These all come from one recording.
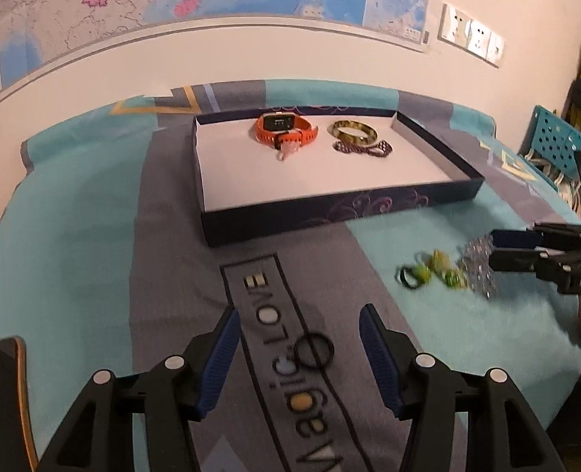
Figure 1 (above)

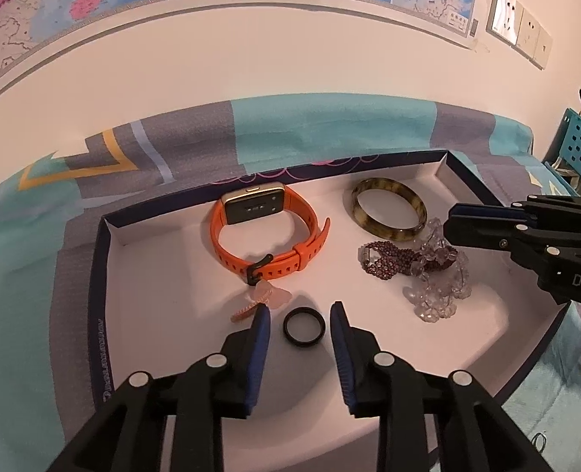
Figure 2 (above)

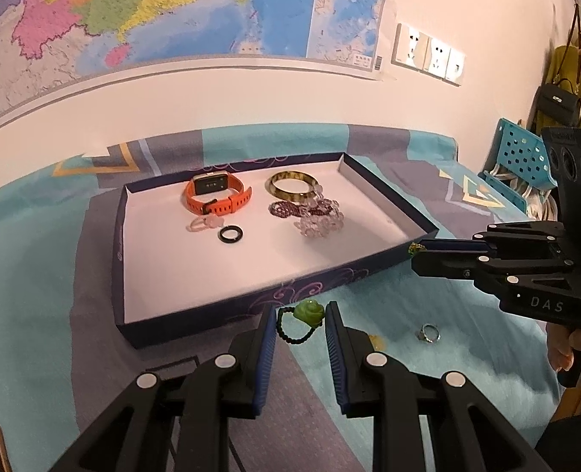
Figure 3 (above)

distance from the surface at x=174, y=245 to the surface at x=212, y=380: 18.5 centimeters
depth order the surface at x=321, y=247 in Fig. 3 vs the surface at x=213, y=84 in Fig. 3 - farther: the surface at x=213, y=84 in Fig. 3
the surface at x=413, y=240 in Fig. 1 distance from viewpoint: 20.1 centimeters
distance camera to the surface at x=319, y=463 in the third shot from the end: 9.0 centimeters
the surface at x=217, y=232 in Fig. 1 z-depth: 17.1 centimeters
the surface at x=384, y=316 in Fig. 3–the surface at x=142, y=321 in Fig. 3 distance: 17.9 centimeters
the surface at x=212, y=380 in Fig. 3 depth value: 6.8 centimeters
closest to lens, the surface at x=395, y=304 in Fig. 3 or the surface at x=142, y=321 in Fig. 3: the surface at x=142, y=321 in Fig. 3
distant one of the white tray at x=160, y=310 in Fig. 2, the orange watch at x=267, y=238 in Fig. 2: the orange watch
